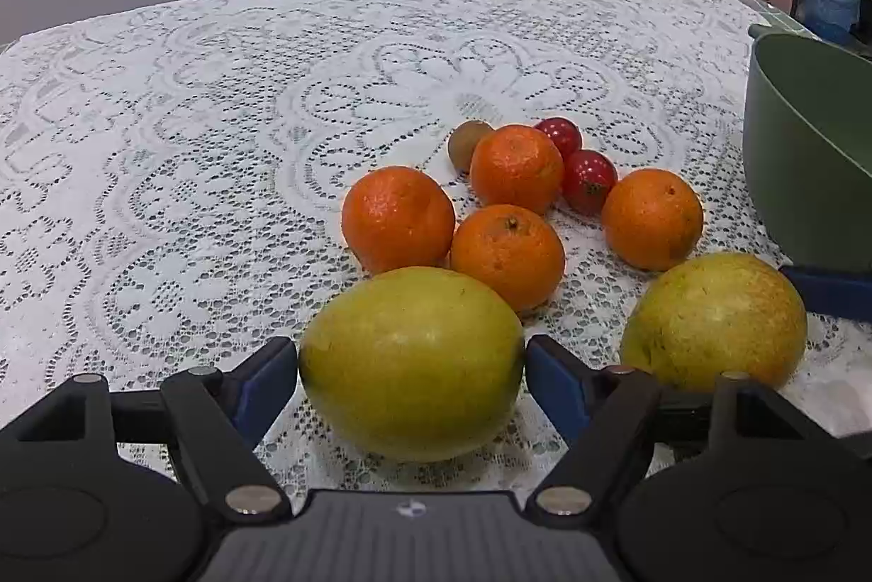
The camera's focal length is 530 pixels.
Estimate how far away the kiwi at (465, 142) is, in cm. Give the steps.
True span ≈ 2.7 cm
Endpoints: (452, 164), (479, 120)
Span in the image = √((479 − 452)² + (164 − 120)²) = 52 px
Distance = focal length × true span / span in the image = 530 × 2.7 / 52 = 27.5 cm
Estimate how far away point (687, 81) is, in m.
0.369
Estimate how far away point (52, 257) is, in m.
0.227
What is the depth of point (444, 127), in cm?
30.5
